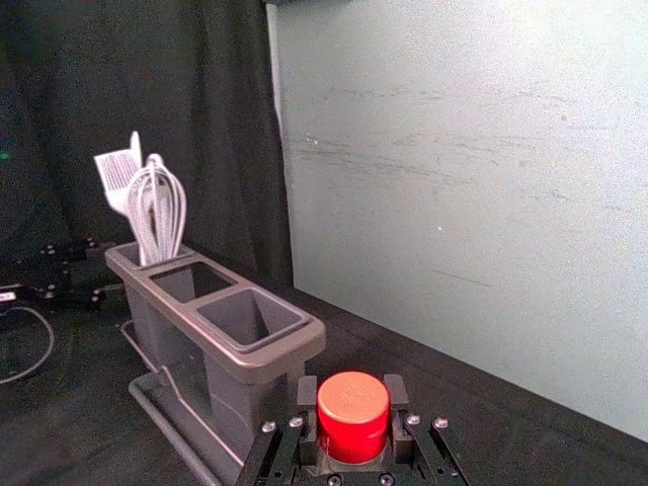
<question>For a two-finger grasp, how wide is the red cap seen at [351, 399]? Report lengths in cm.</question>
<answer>about 2.4 centimeters</answer>
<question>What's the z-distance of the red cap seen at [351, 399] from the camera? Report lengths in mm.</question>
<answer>about 142 millimeters</answer>
